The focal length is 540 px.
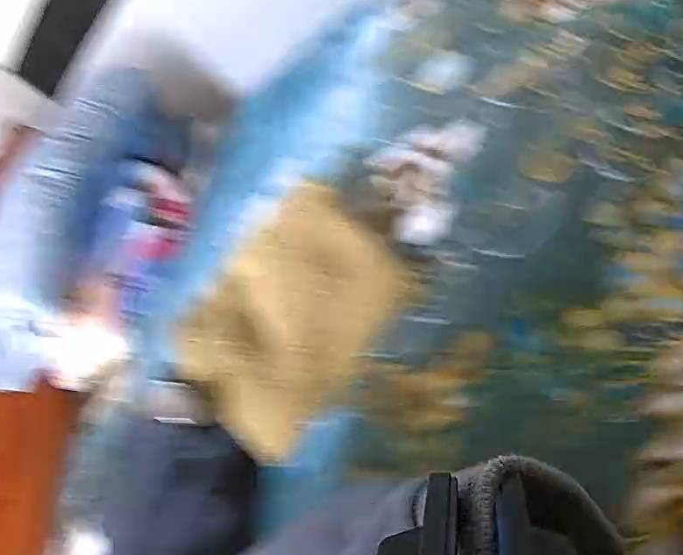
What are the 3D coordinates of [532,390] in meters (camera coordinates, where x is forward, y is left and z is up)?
(0.258, -0.098, -0.058)

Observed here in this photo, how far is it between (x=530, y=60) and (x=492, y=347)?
10.68 inches

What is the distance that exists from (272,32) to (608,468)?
1.644 metres

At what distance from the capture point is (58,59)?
164.5 centimetres

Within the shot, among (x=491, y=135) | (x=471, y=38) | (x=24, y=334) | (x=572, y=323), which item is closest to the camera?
(x=572, y=323)

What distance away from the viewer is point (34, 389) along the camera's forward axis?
3.897ft

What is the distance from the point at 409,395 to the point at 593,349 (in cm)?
13.2

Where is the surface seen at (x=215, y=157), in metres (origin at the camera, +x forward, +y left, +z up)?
(1.352, 0.337, 0.313)

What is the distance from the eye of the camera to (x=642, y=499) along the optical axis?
0.181m

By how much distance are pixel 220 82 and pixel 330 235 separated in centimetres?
146.2

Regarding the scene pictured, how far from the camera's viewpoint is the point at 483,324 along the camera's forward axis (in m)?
0.311

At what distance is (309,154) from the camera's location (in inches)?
29.85

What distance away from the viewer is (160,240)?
116.8 centimetres

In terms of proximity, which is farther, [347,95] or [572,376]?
[347,95]

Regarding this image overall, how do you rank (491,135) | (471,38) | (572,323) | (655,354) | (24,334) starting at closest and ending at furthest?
(655,354) < (572,323) < (491,135) < (471,38) < (24,334)

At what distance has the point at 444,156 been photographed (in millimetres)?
448

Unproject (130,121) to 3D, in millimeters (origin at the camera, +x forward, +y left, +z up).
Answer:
(1191, 524, 380)

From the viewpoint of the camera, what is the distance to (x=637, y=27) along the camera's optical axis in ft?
1.074

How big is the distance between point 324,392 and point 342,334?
46 millimetres

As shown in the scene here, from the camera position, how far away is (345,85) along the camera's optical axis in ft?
2.632

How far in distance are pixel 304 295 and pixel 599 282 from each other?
0.815 feet

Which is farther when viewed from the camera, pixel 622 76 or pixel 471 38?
pixel 471 38

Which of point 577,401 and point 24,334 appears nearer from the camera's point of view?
point 577,401
